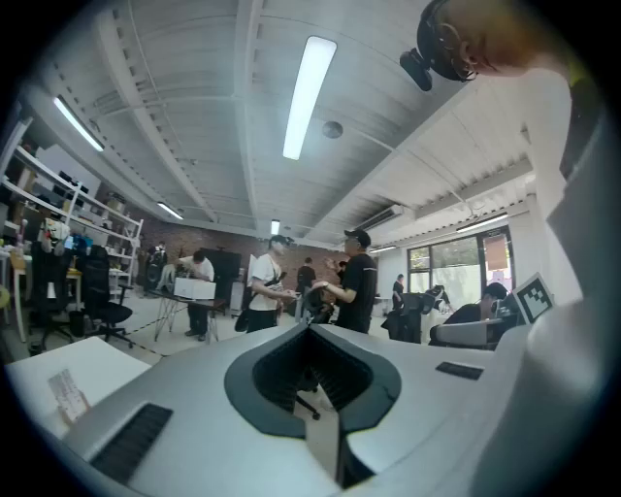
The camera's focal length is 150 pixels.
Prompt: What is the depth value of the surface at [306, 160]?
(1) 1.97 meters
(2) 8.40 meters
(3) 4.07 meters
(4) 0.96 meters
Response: (1) 1.97 meters

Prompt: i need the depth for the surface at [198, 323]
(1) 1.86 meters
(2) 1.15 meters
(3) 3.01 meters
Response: (1) 1.86 meters

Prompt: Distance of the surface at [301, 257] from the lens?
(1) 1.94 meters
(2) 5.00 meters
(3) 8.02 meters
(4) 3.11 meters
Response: (2) 5.00 meters

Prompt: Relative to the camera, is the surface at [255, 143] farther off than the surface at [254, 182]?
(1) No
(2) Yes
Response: (1) No

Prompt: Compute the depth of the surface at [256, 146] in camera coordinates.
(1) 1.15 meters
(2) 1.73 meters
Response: (2) 1.73 meters

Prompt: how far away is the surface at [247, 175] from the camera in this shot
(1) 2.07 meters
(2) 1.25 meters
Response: (1) 2.07 meters

